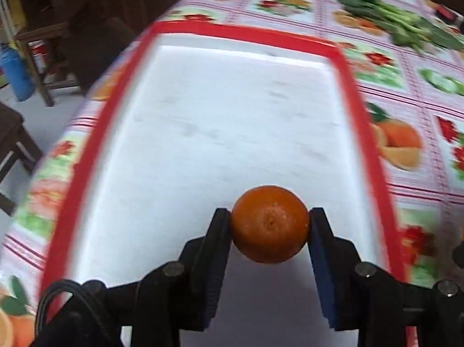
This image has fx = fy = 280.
Estimate depth: the orange located at x=270, y=221. Measure in centimeters.
10.4 centimetres
width of the orange located at x=270, y=221? Measure in centimeters.
3.1 centimetres
